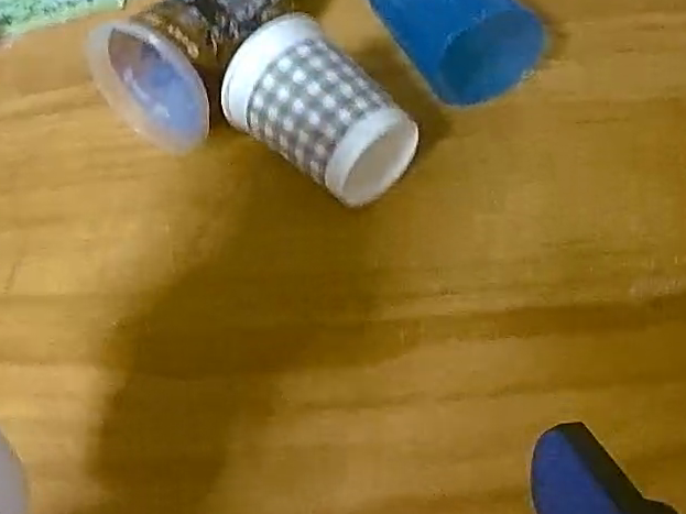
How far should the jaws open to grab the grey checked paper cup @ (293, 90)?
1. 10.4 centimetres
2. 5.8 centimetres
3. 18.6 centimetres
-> 2.
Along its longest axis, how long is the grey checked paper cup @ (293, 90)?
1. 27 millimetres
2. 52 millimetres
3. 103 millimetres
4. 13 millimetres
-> 3.
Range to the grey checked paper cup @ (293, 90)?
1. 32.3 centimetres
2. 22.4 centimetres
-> 1.
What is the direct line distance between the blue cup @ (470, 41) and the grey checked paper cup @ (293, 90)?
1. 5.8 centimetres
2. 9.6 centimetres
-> 2.
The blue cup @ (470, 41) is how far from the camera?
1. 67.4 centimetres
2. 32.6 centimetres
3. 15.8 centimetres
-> 2.
